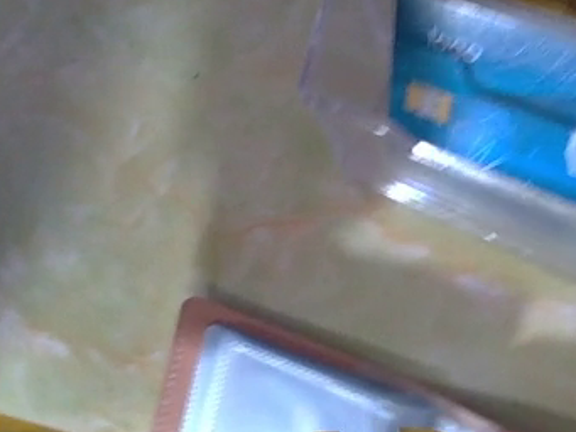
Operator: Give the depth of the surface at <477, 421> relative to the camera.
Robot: About 16.9 cm from the camera.
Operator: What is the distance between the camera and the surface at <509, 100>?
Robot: It's 13.5 cm away.
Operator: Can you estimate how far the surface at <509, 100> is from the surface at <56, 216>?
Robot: Best guess: 16.7 cm.
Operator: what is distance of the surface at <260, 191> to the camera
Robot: I'd estimate 20.2 cm.
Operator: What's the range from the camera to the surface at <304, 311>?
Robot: I'd say 19.5 cm.
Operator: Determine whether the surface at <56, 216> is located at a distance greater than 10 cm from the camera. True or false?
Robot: True
